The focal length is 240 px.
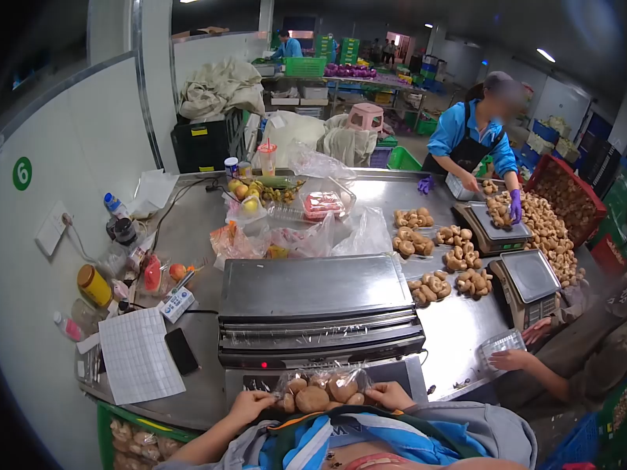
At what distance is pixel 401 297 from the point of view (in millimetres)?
578

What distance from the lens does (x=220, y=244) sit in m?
0.807

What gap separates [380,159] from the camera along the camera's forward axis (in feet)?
7.300

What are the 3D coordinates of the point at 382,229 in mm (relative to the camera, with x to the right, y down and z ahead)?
(268, -21, 920)

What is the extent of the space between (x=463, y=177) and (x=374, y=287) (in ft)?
2.918

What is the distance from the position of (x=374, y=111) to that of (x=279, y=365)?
6.956 feet

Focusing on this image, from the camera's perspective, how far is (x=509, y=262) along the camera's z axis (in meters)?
0.778

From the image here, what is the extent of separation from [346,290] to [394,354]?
0.671 feet

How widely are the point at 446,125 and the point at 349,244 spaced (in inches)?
34.28

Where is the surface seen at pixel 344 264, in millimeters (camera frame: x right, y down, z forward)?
(83, 80, 647)

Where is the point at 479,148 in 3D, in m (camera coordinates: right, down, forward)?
(0.950, -0.504, 1.088)

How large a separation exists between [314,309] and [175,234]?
761 mm

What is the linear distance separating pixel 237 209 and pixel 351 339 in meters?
0.713

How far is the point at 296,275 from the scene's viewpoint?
61.6cm

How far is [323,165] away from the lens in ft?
3.715

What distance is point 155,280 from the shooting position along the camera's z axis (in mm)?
705

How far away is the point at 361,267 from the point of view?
2.105ft

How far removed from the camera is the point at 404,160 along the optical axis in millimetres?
2934
